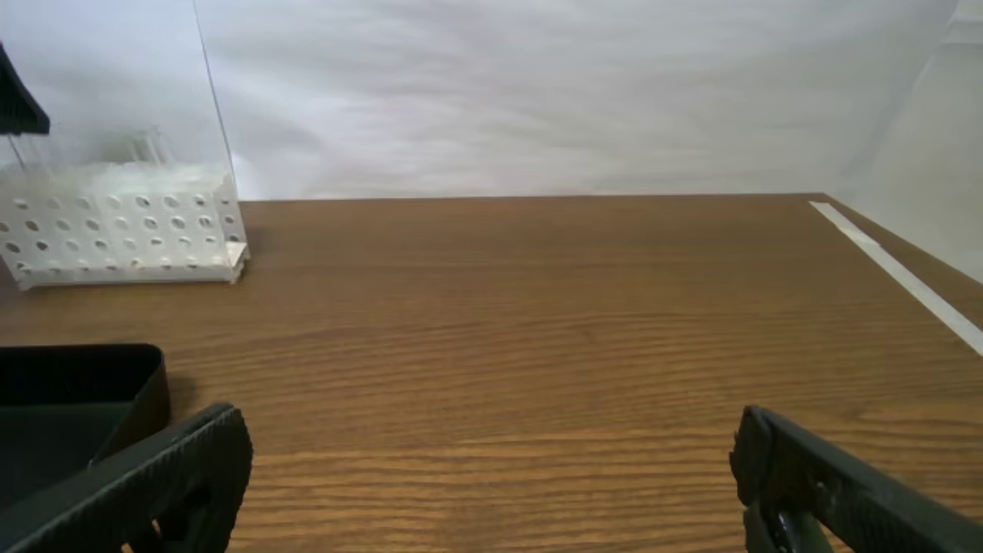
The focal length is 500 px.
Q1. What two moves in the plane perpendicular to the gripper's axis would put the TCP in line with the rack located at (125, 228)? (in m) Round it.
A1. Left: 0.31 m; down: 0.08 m.

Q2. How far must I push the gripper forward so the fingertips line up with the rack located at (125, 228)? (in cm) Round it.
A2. 31 cm.

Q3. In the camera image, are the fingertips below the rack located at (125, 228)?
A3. Yes.

